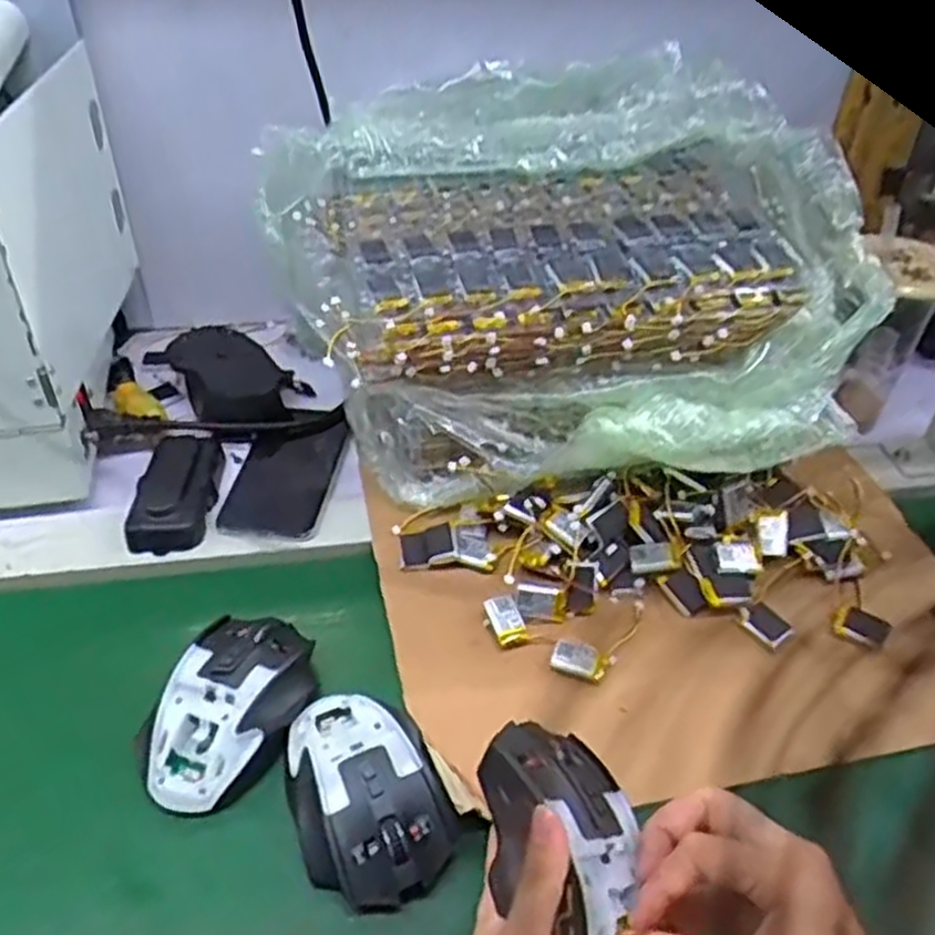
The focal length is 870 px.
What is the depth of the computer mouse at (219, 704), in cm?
47.2
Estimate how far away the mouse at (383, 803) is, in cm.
43.9
